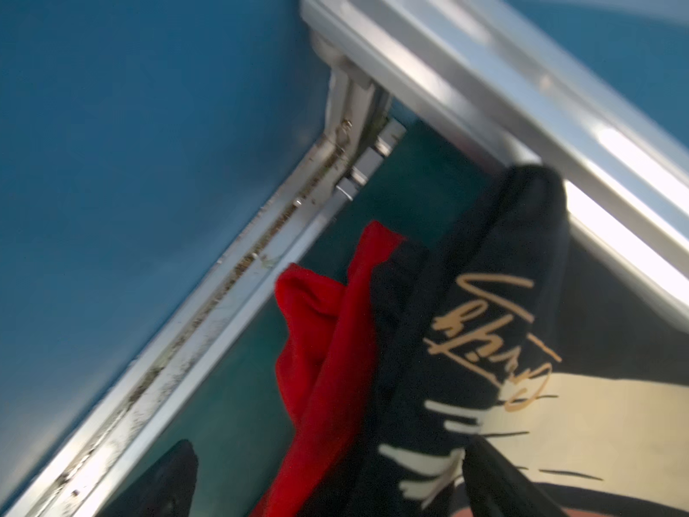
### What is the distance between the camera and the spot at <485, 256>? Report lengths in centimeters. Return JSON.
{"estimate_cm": 8.9}

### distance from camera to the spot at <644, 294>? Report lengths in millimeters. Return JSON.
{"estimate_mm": 114}

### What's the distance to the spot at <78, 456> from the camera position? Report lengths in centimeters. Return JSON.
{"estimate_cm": 16.9}

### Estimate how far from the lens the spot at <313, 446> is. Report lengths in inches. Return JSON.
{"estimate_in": 4.2}

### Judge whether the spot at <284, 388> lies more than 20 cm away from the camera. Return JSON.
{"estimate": false}

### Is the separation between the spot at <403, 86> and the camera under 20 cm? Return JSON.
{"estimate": true}

